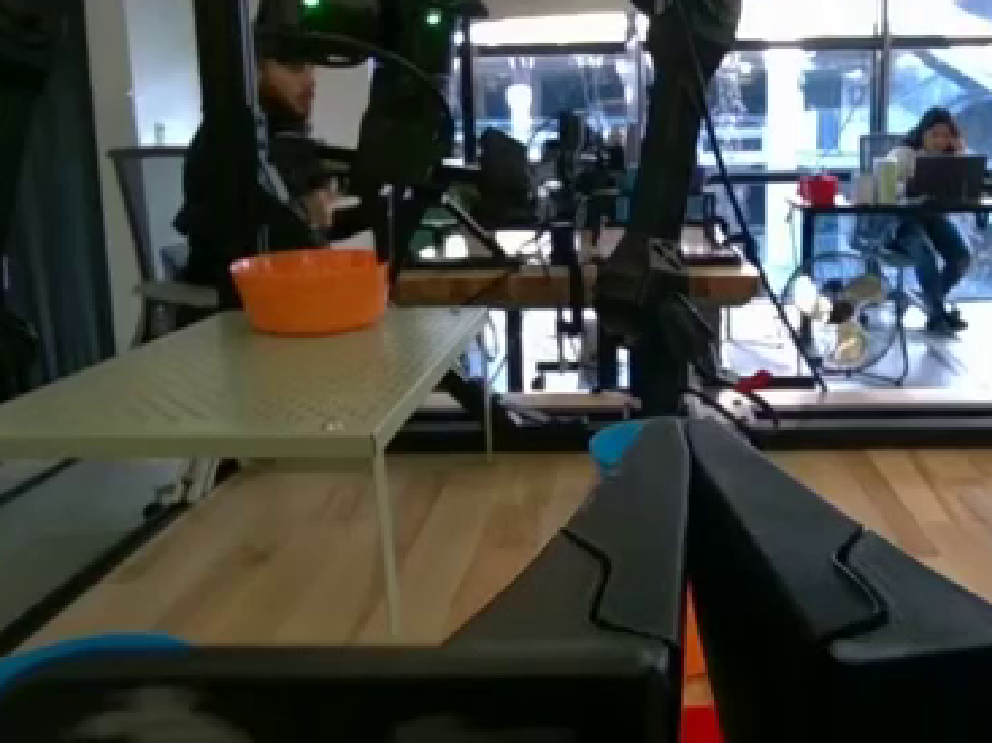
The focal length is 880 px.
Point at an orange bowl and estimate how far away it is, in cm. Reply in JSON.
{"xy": [312, 293], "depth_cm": 62.6}
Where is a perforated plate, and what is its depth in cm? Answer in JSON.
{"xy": [222, 390], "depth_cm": 48.3}
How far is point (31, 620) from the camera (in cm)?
50.0
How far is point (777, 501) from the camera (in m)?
0.08
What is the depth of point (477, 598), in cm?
52.5
